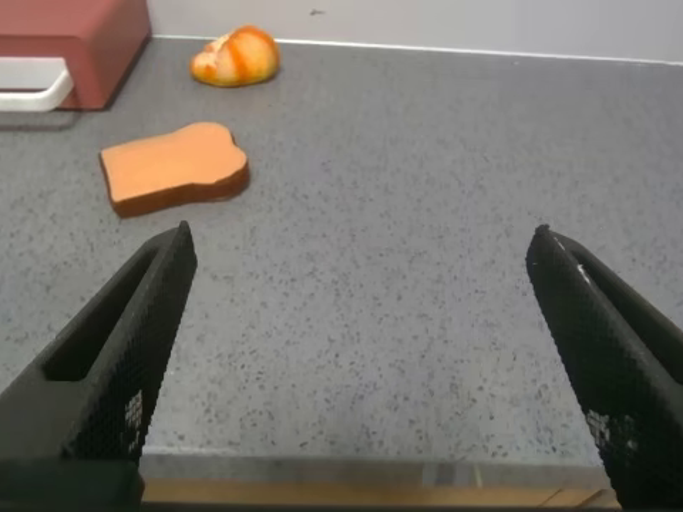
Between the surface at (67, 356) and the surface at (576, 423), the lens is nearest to the surface at (67, 356).
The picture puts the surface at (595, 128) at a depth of 518 millimetres.
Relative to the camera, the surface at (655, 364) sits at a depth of 78 millimetres.
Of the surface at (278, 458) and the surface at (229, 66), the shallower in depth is the surface at (278, 458).
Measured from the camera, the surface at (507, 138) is 492 millimetres away.
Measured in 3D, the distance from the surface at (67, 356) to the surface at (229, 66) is 505 millimetres.
